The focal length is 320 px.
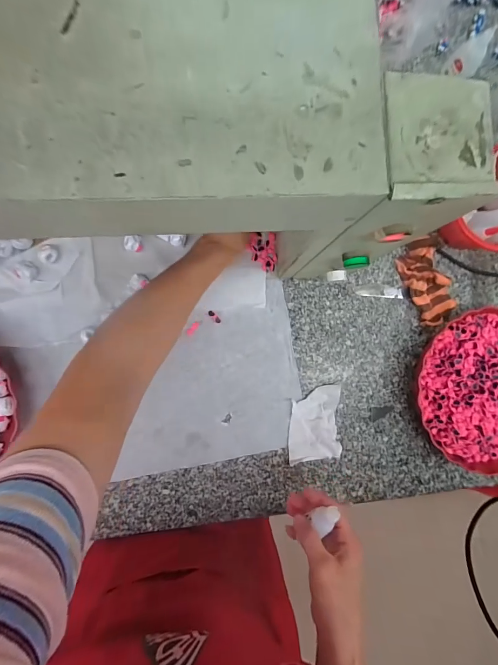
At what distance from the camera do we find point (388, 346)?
507 millimetres

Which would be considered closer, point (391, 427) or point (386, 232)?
point (386, 232)

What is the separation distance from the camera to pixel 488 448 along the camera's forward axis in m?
0.484

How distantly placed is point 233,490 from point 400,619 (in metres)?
2.010

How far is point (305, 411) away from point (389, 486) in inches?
7.28

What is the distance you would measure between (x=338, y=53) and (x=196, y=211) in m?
0.289

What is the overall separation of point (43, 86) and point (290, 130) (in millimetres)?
147

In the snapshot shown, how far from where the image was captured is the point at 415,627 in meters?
1.686

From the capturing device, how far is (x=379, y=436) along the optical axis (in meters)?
0.503

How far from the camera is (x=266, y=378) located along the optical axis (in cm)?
48.8

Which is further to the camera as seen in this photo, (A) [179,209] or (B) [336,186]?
(A) [179,209]

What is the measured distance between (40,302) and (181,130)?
363 millimetres

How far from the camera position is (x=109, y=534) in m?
0.459

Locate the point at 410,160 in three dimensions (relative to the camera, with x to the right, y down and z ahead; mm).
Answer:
(107, -113, 209)

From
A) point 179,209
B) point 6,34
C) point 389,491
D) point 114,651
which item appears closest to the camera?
point 6,34

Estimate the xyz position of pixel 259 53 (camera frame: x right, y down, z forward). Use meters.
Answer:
(0.006, -0.172, 0.195)

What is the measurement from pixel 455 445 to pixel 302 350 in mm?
269

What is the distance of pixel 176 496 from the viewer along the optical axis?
470 mm

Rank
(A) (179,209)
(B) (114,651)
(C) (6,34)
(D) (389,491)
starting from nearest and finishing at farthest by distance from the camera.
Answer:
(C) (6,34)
(B) (114,651)
(A) (179,209)
(D) (389,491)

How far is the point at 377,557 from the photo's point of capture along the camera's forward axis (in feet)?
6.062

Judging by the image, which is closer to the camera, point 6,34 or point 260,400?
point 6,34

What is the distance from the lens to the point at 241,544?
0.531 meters

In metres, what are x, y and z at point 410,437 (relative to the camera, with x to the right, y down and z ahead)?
(0.260, 0.168, 0.509)
